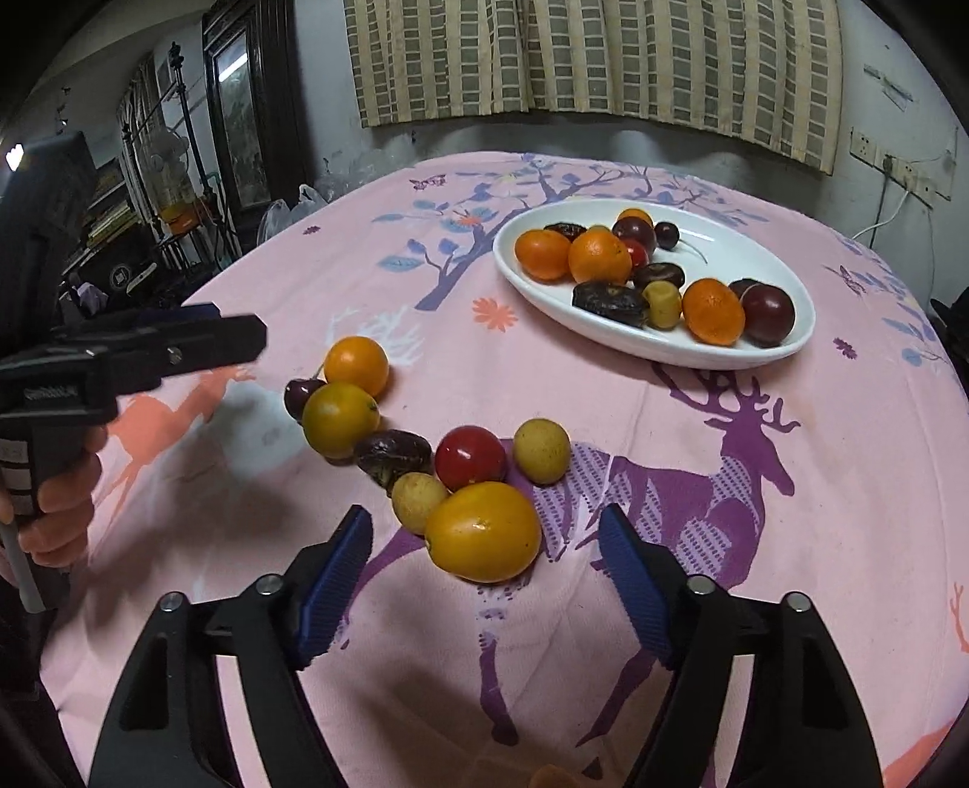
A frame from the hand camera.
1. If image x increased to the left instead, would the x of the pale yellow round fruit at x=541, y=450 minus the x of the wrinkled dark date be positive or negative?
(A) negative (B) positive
A
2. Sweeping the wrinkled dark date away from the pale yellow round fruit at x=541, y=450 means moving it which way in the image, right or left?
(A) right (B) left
B
